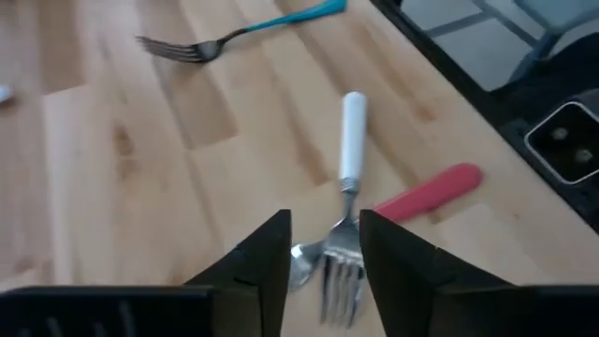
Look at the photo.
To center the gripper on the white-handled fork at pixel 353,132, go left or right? right
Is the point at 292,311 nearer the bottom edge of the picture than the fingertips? yes
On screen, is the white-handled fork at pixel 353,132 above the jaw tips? yes
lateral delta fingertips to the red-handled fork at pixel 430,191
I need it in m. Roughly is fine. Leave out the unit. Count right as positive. 0.08
